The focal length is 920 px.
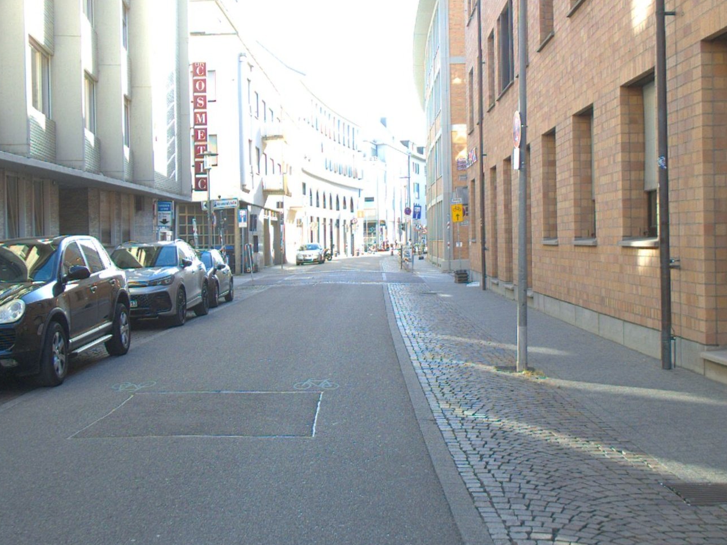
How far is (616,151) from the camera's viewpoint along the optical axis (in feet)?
43.8

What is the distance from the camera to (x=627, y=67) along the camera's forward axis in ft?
41.6

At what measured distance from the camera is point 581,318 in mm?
15910

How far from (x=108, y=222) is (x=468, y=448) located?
20710 mm

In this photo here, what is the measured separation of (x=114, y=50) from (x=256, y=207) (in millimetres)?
27727

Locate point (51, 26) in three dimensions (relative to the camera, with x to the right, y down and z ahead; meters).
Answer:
(-7.12, -5.34, 20.55)

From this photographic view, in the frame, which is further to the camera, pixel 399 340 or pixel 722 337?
pixel 399 340

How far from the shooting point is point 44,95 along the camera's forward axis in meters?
20.8

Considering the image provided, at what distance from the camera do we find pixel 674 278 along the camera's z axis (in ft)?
35.3

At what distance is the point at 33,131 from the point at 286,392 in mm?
11023

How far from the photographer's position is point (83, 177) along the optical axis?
21069 millimetres

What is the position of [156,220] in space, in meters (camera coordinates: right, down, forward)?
(-6.68, -1.60, 29.29)

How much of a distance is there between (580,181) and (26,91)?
1062 centimetres

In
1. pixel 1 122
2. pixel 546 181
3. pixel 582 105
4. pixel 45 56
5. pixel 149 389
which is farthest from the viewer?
pixel 45 56

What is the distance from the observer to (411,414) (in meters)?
8.35

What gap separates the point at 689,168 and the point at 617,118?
288 centimetres

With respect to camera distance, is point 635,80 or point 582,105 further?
point 582,105

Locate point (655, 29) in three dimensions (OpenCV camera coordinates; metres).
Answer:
(3.62, -2.88, 11.43)

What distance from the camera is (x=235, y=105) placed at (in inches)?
1812

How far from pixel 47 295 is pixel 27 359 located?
763 mm

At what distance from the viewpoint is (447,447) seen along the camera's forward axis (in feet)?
23.2

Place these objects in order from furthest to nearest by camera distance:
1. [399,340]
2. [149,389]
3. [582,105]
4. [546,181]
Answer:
[546,181] > [582,105] > [399,340] > [149,389]

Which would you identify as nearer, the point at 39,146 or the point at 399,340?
the point at 399,340
